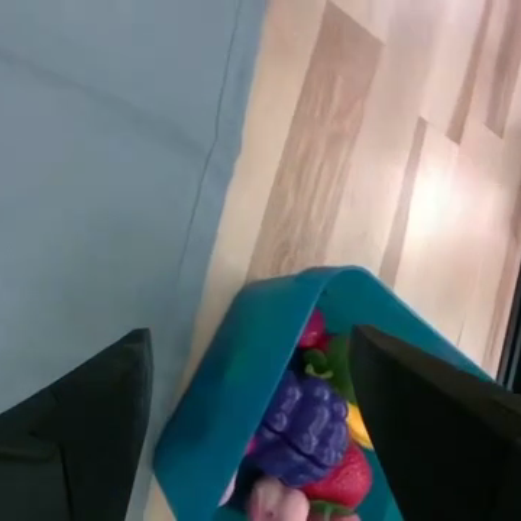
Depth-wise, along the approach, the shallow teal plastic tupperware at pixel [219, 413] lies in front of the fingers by 0.061 m.
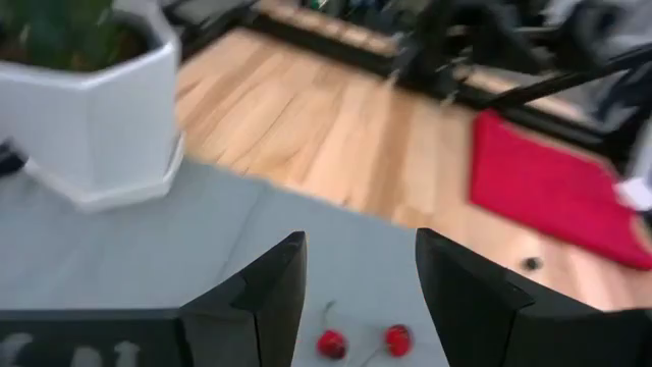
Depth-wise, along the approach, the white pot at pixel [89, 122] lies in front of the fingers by 0.128 m.
